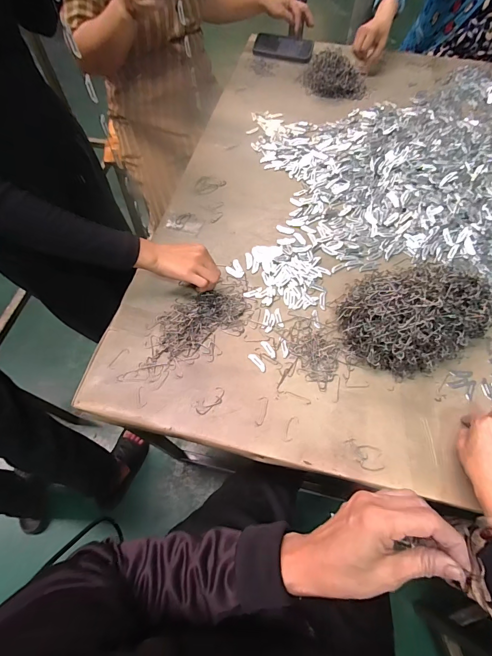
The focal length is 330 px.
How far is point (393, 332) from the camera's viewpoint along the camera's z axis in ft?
1.518

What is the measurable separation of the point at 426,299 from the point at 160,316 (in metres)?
0.411

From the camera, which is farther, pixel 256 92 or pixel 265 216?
pixel 256 92

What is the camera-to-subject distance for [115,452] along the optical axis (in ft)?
3.660

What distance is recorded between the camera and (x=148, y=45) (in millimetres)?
798

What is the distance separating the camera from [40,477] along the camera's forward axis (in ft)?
3.458

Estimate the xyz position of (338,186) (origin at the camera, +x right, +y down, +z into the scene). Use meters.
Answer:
(0.200, -0.307, 0.715)

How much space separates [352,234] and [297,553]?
1.856 ft

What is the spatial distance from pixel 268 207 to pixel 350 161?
0.706 ft

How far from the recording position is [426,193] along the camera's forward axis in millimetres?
662

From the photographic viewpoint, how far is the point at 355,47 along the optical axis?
0.890 m

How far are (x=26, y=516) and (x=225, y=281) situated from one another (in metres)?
1.054

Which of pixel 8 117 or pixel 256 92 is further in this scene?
pixel 256 92

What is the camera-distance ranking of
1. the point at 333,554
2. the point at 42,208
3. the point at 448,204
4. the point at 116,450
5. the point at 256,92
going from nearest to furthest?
1. the point at 333,554
2. the point at 42,208
3. the point at 448,204
4. the point at 256,92
5. the point at 116,450

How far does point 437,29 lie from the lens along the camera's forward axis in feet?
3.569

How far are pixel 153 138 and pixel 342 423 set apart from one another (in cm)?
92.4

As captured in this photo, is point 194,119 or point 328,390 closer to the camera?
point 328,390

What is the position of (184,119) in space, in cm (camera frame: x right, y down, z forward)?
(-17.8, -60.1, 95.3)

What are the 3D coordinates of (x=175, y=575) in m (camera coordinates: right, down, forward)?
(-0.061, 0.217, 0.289)

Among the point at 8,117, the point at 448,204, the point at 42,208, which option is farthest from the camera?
the point at 448,204

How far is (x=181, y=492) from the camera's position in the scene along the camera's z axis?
3.749ft

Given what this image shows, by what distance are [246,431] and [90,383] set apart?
9.93 inches

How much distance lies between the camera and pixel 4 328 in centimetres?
107.0
